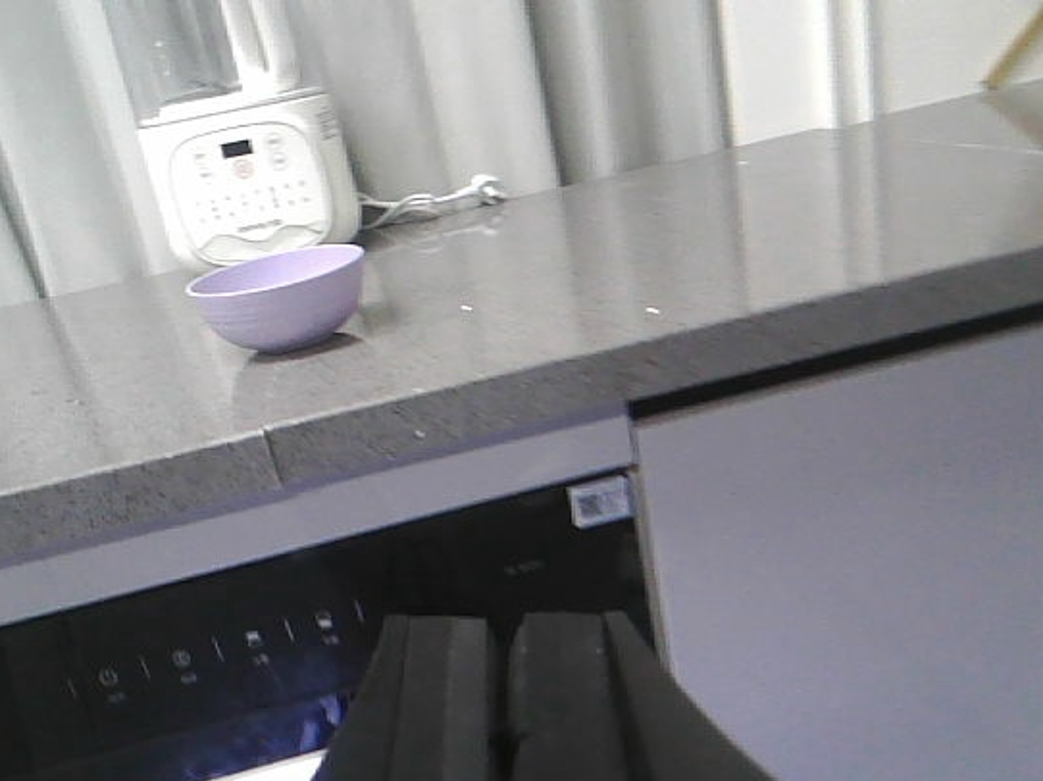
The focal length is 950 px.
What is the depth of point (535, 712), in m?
0.095
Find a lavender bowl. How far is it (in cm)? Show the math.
Pixel: (279, 302)
Opposite edges: (206, 321), (361, 282)
Size in pixels = √((361 − 206)² + (321 − 282)²) = 160 px
True size ≈ 11.4 cm
Depth = focal length × true size / size in pixels = 950 × 11.4 / 160 = 67.7 cm
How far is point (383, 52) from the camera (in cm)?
111.2
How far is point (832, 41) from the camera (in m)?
1.169
